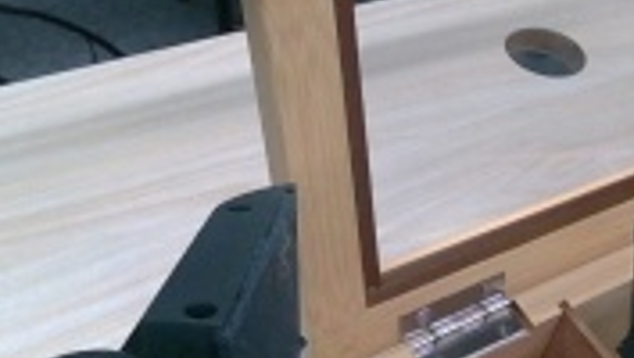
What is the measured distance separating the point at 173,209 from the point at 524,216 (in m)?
0.176

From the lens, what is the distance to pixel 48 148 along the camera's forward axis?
0.381m

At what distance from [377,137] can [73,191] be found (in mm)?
200

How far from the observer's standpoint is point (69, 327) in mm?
311

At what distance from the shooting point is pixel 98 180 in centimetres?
36.8

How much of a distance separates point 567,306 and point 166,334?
0.186 meters

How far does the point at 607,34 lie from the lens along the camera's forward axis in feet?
0.768

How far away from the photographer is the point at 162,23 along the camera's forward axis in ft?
5.113

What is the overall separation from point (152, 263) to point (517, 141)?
0.174 metres

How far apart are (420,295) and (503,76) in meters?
0.067

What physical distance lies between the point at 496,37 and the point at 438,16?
2.2cm

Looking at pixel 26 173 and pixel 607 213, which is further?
pixel 26 173

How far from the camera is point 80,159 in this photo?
0.377m

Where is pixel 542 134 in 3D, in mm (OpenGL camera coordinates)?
(69, 14, -233)

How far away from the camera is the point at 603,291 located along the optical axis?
239 millimetres

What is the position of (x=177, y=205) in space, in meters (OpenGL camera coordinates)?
(-0.062, -0.012, -0.359)

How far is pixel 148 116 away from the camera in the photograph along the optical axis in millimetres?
400

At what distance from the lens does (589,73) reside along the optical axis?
0.772 ft

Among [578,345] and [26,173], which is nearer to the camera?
[578,345]

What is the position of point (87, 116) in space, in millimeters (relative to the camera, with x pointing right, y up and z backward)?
(-111, 30, -399)
